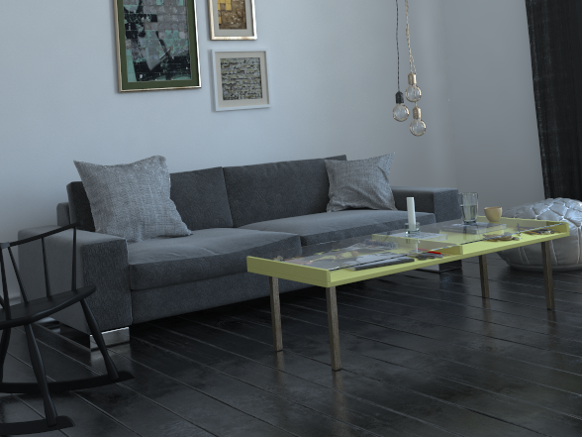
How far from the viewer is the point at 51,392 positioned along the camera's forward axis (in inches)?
140

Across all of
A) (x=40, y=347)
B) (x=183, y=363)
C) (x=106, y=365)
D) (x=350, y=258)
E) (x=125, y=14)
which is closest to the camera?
(x=106, y=365)

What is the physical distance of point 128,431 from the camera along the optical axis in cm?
304

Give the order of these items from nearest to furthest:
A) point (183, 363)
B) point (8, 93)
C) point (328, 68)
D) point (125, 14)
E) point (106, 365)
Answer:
point (106, 365), point (183, 363), point (8, 93), point (125, 14), point (328, 68)

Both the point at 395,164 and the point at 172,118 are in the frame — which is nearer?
the point at 172,118

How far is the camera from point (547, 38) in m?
5.70

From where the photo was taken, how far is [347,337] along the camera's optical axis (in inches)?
157

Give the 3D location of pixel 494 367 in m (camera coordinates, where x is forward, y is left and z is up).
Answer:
(3.38, -0.76, -0.55)

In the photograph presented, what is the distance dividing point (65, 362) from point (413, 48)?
3.75m

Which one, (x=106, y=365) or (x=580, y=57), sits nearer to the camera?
(x=106, y=365)

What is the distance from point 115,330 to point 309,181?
1.83 m

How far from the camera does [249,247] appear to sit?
4.56 m

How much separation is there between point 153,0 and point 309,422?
10.8 feet

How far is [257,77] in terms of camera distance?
5861mm

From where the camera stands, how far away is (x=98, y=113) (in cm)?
528

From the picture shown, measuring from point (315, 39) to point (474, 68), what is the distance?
4.32ft

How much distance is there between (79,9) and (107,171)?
3.67ft

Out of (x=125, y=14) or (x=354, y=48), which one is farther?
(x=354, y=48)

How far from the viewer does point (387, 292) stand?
16.0 ft

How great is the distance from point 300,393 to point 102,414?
2.27ft

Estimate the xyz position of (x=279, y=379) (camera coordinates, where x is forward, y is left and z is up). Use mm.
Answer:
(3467, 40, -595)

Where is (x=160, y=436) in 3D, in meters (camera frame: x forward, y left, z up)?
(2.97, 0.41, -0.68)

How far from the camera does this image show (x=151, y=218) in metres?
4.73
